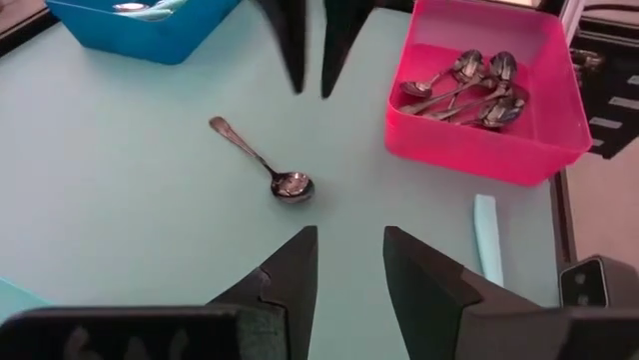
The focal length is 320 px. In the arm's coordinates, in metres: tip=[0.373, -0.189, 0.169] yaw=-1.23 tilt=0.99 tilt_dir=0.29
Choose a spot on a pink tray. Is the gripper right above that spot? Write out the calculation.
Pink tray: pixel (487, 90)
Spot straight below the gripper: (319, 343)
Error right in the picture ≈ 0.217 m
Error up in the picture ≈ 0.300 m
Picture right, in the arm's axes = (cos(yaw), sin(yaw)) = (cos(-1.23), sin(-1.23)) = (0.334, -0.942)
Picture up, in the arm's axes = (-sin(yaw), cos(yaw)) = (0.942, 0.334)
Move = error right × picture right + error up × picture up = 0.217 × (0.334, -0.942) + 0.300 × (0.942, 0.334) = (0.355, -0.104) m
Goal = tip + move = (0.373, -0.189) + (0.355, -0.104) = (0.728, -0.293) m
Distance to move = √(0.355² + (-0.104)²) = 0.370 m
Lined up (within 0.02 m)? 0.370 ≥ 0.02, so no
